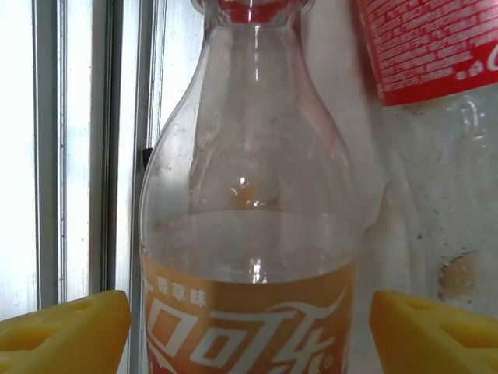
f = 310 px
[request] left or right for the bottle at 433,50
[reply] right
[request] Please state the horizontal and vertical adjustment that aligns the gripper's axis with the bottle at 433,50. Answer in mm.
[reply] right: 51 mm / up: 71 mm
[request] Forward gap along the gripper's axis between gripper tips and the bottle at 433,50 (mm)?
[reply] roughly 24 mm
